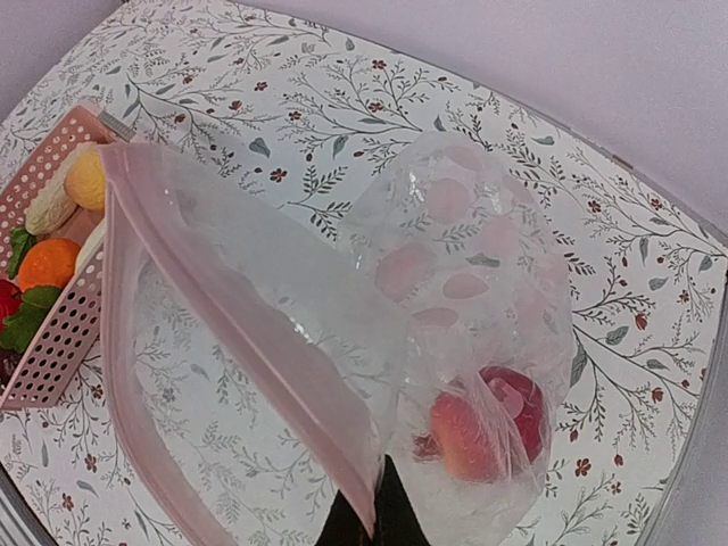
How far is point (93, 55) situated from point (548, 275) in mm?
775

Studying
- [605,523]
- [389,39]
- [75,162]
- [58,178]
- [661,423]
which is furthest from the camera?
[389,39]

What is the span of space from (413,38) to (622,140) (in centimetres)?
28.2

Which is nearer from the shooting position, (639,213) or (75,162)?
(75,162)

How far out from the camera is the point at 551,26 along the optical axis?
1.007ft

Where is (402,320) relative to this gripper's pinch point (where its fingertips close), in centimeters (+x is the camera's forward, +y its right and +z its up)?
(22.0, 2.9, 1.2)

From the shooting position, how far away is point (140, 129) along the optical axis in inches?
16.38

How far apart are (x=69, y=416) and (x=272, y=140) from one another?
366 millimetres

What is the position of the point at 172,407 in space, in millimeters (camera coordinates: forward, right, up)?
(302, -172, -122)

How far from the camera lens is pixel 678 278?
321 mm

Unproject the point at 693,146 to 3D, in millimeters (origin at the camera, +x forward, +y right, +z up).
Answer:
(301, 356, 135)

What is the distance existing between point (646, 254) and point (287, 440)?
39.2cm

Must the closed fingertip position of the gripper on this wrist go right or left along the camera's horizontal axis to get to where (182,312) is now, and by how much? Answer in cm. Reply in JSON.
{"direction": "left", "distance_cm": 17.2}

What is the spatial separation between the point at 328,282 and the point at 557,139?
29.9 centimetres

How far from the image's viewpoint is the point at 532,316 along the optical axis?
1.013ft

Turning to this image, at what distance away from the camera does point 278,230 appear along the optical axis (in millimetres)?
353

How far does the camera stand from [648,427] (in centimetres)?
27.4

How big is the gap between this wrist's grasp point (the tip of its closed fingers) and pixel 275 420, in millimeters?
228

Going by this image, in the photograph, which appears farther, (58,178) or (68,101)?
(68,101)

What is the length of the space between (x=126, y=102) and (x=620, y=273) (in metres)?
0.642

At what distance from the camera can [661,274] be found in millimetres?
323

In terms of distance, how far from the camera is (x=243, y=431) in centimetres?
29.4

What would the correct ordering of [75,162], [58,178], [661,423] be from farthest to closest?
[58,178] → [75,162] → [661,423]

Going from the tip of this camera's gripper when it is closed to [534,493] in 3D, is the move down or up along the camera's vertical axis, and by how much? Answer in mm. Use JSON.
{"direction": "down", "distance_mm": 132}

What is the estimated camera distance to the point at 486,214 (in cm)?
35.0

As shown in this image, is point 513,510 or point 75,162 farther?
point 75,162

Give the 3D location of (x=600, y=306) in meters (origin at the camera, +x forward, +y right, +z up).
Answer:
(0.317, 0.220, -0.034)
